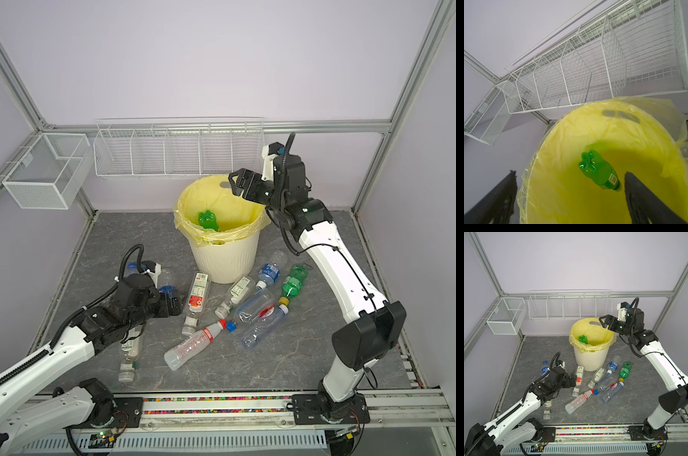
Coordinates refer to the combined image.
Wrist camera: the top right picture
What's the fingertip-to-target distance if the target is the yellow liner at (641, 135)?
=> 8.8 inches
